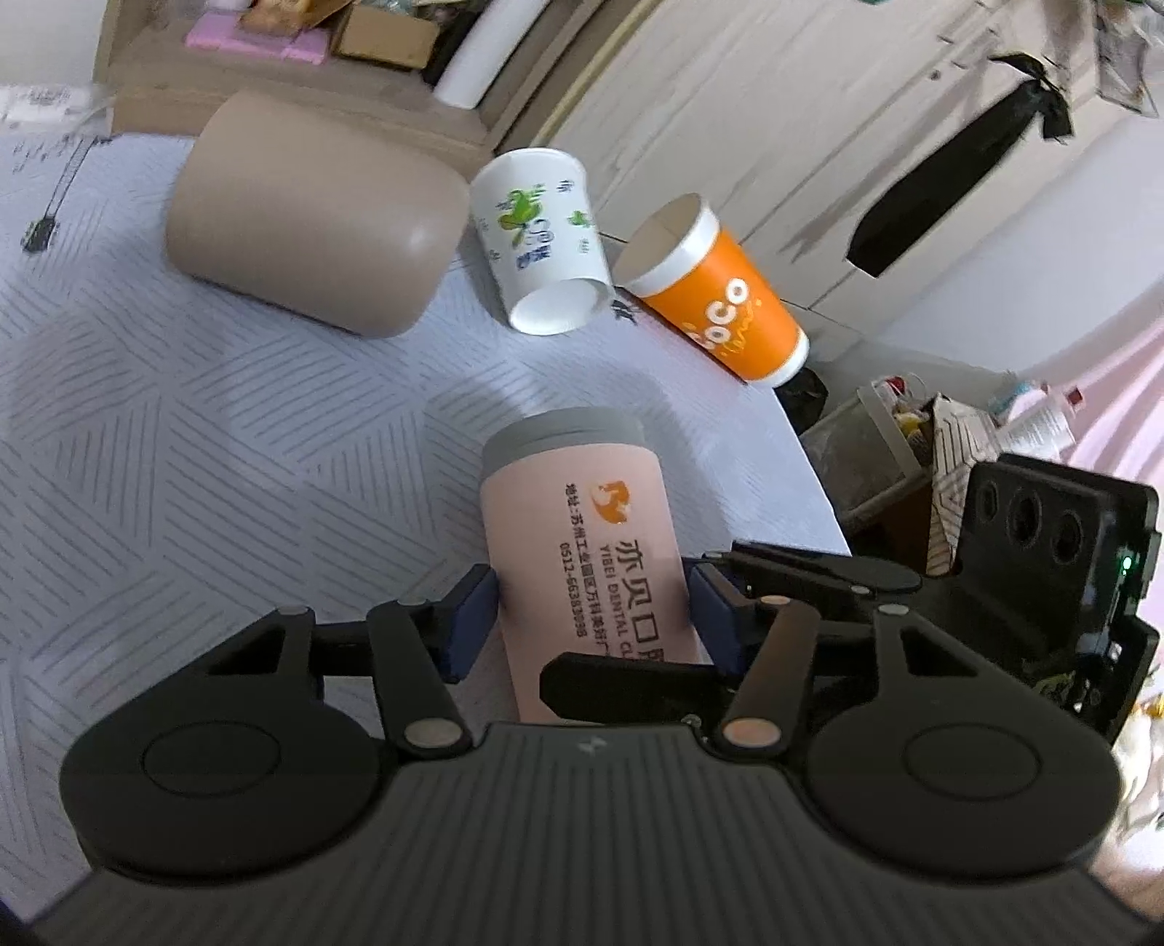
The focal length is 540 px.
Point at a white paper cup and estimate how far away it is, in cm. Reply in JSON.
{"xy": [543, 241], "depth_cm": 24.0}
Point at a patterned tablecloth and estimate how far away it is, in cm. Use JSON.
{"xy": [182, 437], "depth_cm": 14.4}
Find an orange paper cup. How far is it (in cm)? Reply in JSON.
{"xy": [717, 306], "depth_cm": 33.1}
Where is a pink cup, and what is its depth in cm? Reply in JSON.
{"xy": [583, 554], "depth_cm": 14.0}
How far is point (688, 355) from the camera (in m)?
0.367
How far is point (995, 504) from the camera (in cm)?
14.9
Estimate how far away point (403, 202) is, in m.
0.166
